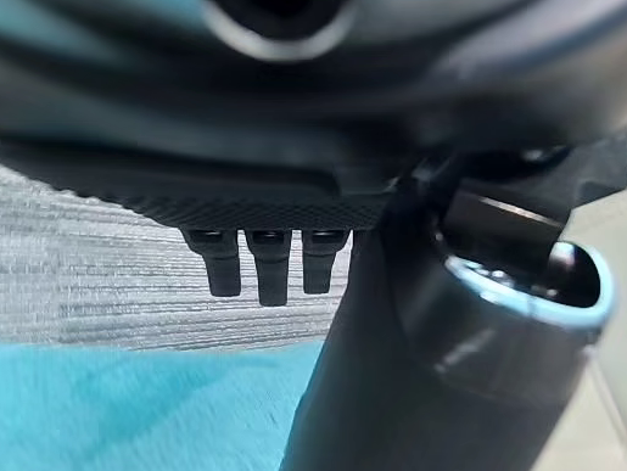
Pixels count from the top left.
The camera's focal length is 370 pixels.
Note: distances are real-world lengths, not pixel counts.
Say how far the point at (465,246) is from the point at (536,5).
3.4 centimetres
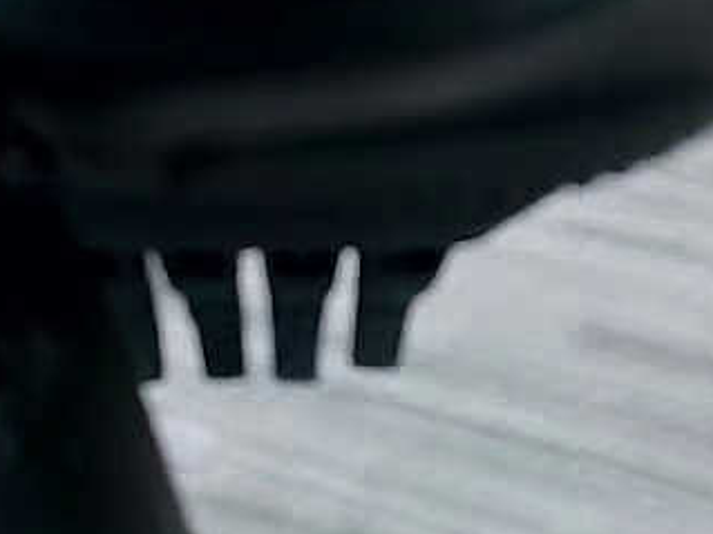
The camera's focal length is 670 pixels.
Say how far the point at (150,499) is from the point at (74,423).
1.5 centimetres
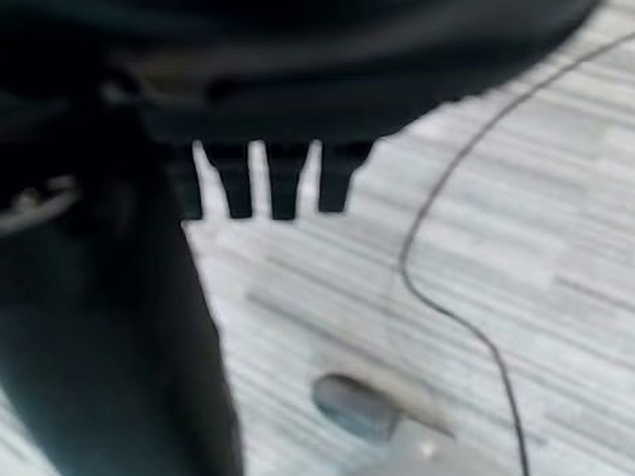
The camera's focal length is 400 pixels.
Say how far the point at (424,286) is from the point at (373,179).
19.2 centimetres
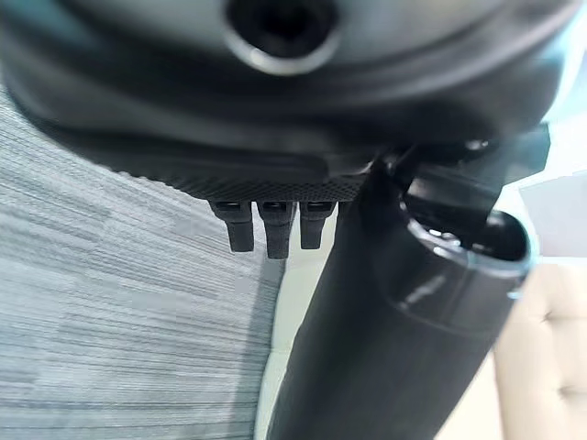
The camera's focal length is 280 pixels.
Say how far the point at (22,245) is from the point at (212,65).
60.4 centimetres
